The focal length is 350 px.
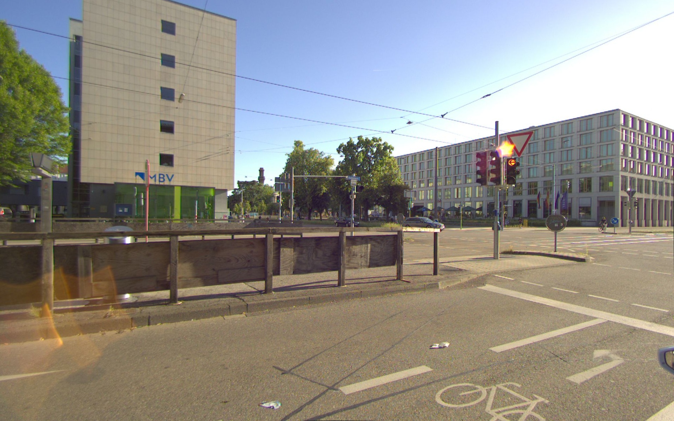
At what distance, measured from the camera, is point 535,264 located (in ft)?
32.8

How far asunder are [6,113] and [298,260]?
27.6 metres

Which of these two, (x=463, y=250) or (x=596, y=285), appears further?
(x=463, y=250)

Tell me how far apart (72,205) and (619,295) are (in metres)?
53.1

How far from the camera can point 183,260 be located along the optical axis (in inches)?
203

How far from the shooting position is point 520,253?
475 inches

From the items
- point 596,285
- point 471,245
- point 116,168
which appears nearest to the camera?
point 596,285

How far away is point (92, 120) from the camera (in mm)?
32562

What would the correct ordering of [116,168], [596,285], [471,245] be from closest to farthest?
1. [596,285]
2. [471,245]
3. [116,168]

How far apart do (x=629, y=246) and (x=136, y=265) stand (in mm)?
19923

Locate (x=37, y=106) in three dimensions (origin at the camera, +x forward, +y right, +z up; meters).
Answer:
(25.97, -22.71, 7.67)

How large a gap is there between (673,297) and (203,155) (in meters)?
38.3

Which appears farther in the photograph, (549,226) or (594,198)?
(594,198)

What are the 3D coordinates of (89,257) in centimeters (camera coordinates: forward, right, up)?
(456, -330, -56)

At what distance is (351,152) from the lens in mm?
66997

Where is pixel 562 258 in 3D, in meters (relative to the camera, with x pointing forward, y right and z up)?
(11.31, 7.29, -1.42)

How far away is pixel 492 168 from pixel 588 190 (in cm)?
7902

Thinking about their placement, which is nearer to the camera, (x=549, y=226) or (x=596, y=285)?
(x=596, y=285)

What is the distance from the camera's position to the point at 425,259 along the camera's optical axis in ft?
35.1

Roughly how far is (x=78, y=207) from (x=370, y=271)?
48801 millimetres

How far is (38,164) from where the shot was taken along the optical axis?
1240cm

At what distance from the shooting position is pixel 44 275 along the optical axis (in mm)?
4222

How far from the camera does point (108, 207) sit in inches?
1319
